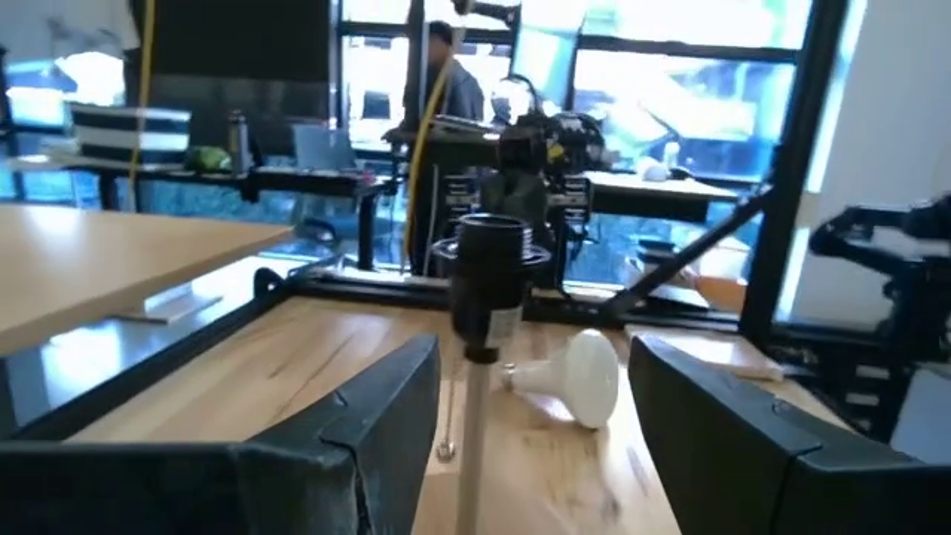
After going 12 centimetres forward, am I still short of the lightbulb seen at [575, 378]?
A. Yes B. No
A
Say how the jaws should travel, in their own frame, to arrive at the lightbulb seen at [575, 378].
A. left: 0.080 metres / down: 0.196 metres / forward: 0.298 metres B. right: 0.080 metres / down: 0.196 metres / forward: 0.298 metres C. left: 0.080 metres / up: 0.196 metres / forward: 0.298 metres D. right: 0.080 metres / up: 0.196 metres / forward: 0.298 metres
B
